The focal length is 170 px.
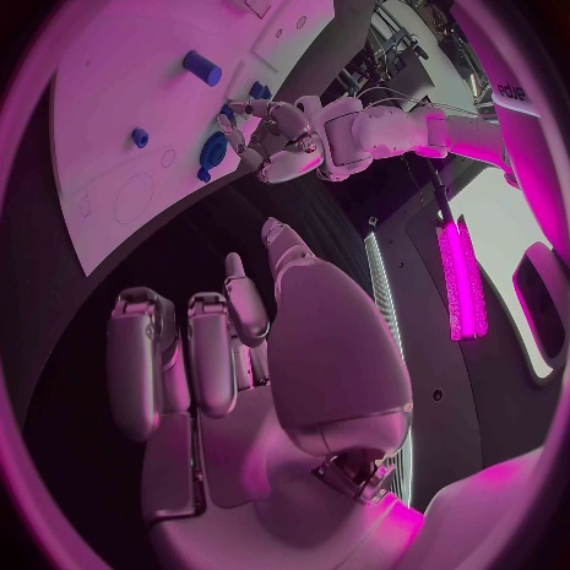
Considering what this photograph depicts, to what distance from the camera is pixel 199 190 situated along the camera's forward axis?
32.6 cm

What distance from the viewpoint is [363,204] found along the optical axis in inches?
112.82

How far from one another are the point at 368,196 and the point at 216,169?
10.531 ft

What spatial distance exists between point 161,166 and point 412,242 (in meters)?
2.91

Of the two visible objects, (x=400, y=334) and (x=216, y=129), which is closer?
(x=216, y=129)

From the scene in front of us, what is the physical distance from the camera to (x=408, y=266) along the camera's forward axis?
79.06 inches

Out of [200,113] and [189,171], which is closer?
[200,113]

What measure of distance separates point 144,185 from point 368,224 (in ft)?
11.82

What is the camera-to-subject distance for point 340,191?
9.325 feet

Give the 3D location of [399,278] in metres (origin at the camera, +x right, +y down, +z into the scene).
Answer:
(1.676, -0.076, 2.096)

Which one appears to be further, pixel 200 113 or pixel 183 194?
pixel 183 194

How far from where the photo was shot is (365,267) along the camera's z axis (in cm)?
268.8

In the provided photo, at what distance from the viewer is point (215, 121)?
7.73 inches

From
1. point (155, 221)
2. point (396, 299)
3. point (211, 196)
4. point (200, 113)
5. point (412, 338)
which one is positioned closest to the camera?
point (200, 113)

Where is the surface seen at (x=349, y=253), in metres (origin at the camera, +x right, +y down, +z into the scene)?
(0.892, -0.351, 2.154)

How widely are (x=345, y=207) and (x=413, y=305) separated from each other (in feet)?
6.44

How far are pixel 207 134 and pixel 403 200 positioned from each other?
11.563 feet

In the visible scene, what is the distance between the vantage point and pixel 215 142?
0.731 feet

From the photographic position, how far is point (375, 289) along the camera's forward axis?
2.47m

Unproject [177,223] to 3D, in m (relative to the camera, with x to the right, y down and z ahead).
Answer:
(-0.242, -0.111, 0.315)

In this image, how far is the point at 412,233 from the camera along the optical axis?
7.025ft

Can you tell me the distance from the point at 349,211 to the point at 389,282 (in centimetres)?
140.5

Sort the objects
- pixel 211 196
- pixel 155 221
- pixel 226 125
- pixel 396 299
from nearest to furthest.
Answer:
pixel 226 125
pixel 155 221
pixel 211 196
pixel 396 299
